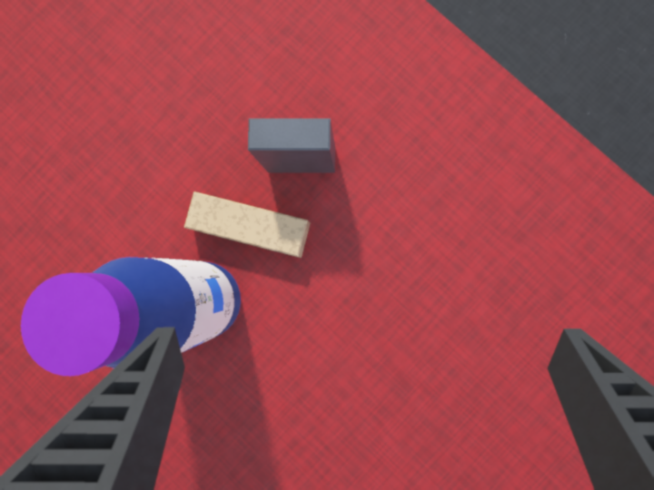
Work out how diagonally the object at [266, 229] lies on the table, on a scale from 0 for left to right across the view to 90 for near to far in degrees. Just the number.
14
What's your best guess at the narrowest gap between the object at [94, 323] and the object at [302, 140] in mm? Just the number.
57
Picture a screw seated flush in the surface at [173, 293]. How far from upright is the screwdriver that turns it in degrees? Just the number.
72
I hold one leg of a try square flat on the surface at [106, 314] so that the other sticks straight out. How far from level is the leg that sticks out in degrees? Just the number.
90
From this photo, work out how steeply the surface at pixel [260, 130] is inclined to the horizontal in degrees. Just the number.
0
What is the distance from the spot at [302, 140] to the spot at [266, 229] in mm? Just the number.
56
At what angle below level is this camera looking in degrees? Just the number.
85
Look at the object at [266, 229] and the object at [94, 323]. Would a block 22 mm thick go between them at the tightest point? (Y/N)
N.
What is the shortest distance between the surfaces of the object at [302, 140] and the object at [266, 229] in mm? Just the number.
21
